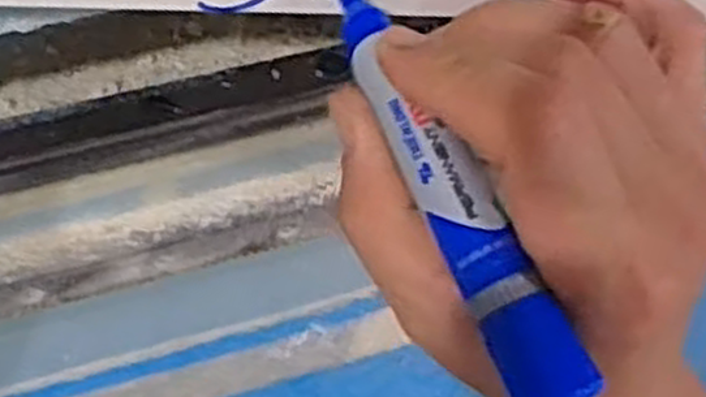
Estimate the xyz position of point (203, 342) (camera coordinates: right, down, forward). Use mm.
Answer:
(-82, 80, 550)

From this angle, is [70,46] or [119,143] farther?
[70,46]

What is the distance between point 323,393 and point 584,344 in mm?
385

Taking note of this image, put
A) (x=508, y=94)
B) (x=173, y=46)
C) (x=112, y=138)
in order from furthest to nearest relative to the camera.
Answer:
(x=173, y=46), (x=112, y=138), (x=508, y=94)

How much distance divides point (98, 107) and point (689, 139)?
25.4 cm

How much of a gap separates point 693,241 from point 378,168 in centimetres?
7.6

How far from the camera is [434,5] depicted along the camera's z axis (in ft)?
0.914

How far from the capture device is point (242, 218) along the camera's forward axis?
44.9cm

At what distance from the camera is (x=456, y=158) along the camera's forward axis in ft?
0.801

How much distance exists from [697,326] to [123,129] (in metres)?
0.514

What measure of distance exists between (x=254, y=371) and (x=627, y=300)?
1.223 ft

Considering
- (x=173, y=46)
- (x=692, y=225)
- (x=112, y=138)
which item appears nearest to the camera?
(x=692, y=225)

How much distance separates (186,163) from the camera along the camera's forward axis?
43.3 cm

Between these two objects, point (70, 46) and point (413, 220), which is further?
point (70, 46)

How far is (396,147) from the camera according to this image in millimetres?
250

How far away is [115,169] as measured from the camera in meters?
0.425

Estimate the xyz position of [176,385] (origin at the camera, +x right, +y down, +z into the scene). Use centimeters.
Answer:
(-10.0, 10.6, 56.1)

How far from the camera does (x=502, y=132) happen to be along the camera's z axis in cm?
22.1

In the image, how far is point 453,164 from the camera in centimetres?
24.4

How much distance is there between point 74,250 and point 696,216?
278 mm

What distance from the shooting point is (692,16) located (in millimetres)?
266

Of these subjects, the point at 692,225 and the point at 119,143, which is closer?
the point at 692,225

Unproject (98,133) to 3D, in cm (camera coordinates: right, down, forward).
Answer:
(-10.7, -2.7, 41.4)
